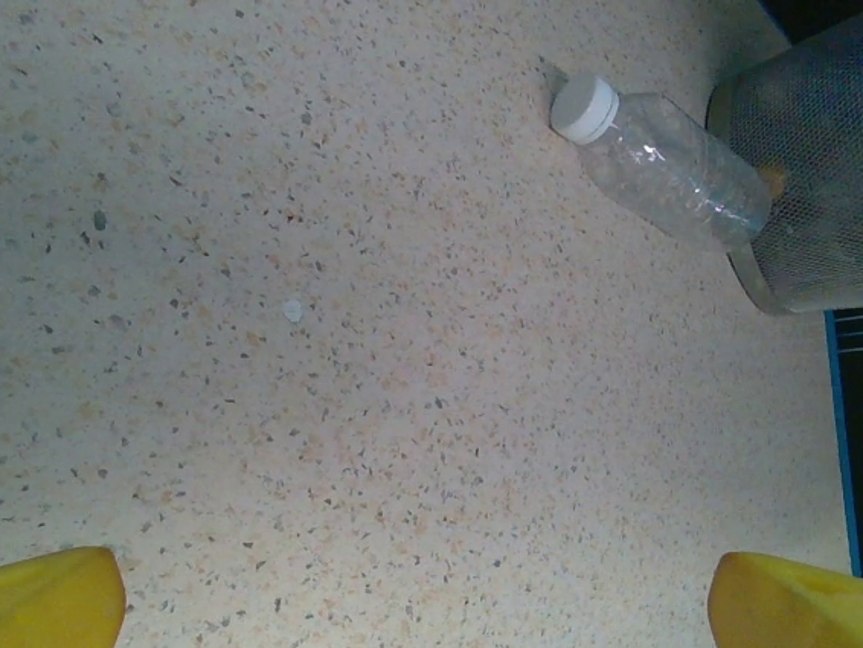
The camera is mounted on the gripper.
[request] Is it an upward or downward move in the gripper's image to point at the bottle?
A. down
B. up
[reply] B.
[request] Find the distance between the bottle and the camera.
A. 12.4in
B. 7.4in
[reply] A.
[request] Which way is the bottle from the gripper, left or right?
A. left
B. right
[reply] B.
